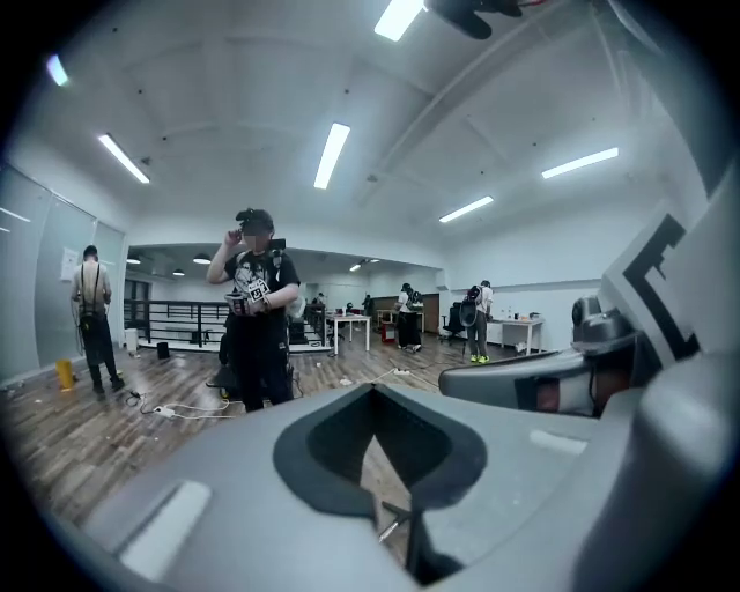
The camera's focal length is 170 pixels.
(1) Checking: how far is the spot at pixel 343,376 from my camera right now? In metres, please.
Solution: roughly 2.31 m
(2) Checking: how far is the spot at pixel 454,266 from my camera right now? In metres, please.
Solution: roughly 4.73 m
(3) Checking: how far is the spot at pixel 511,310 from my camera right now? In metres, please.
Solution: roughly 3.27 m
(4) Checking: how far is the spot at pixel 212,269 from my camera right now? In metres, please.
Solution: roughly 0.90 m
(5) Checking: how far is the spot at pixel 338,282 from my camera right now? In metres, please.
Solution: roughly 5.88 m
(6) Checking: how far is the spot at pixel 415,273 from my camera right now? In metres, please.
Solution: roughly 6.14 m
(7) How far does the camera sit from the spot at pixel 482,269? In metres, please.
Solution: roughly 3.92 m
